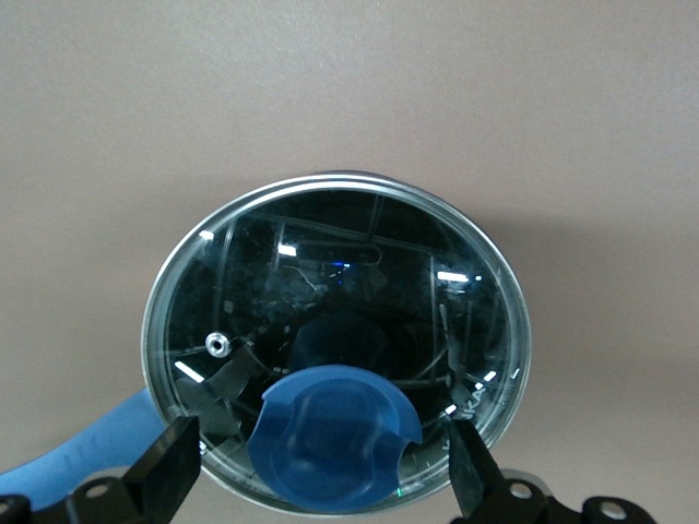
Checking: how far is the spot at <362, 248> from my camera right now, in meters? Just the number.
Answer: 0.193
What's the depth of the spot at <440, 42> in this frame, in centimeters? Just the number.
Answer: 22.6
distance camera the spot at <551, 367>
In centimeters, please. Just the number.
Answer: 28.9
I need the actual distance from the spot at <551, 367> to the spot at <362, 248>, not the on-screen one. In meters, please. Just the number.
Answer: 0.180
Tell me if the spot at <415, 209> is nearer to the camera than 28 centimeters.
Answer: yes
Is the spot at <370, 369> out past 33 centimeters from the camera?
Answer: no
